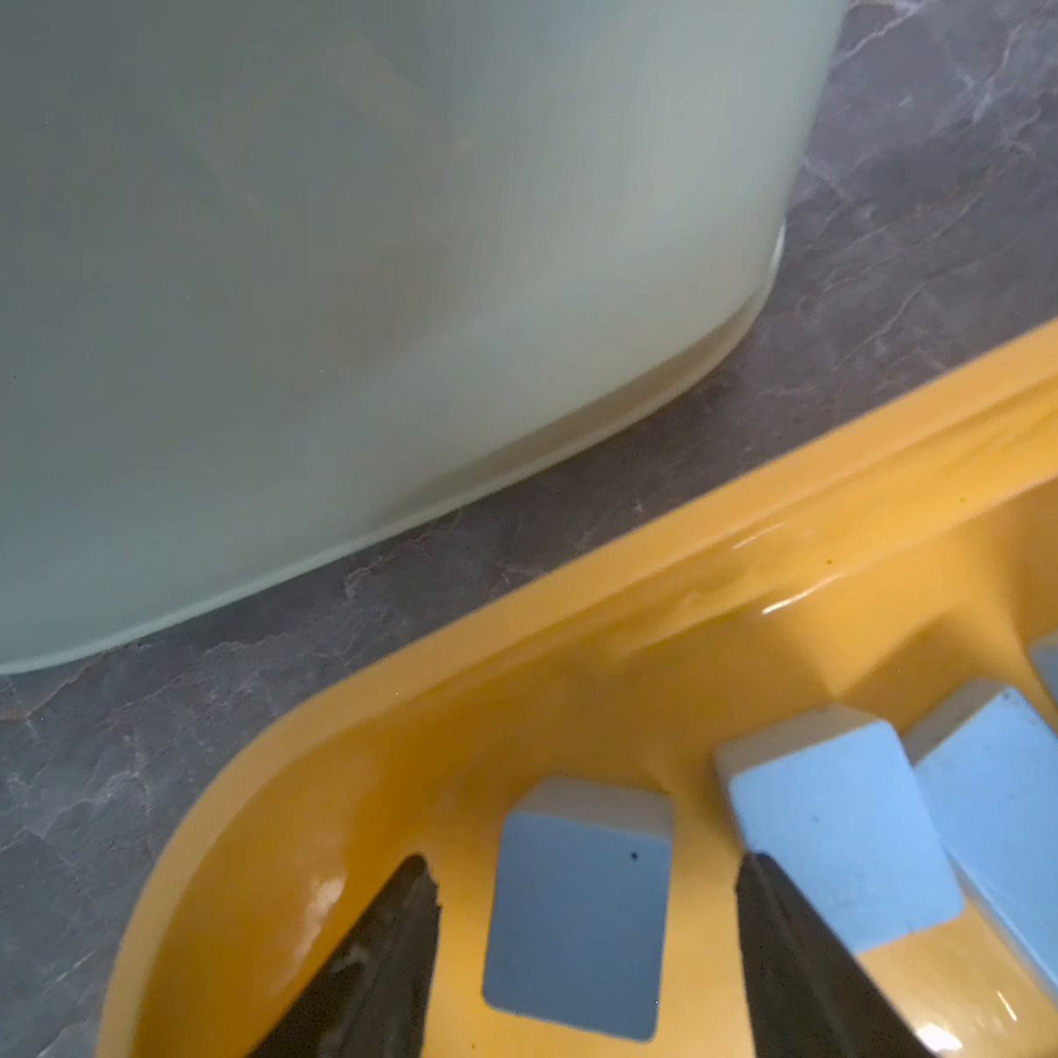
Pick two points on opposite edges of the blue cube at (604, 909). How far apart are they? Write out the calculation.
Real size ≈ 2.9 cm
Endpoints: (494, 897), (666, 917)
Size in the image = √((666 − 494)² + (917 − 897)²) = 173 px
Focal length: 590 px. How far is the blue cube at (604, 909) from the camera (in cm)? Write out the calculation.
Depth = focal length × real size / size in the image = 590 × 2.9 / 173 = 9.9 cm
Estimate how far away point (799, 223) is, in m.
0.15
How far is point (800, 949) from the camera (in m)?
0.07
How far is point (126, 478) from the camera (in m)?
0.08
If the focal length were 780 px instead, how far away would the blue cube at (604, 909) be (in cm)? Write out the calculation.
Depth = focal length × real size / size in the image = 780 × 2.9 / 173 = 13.1 cm
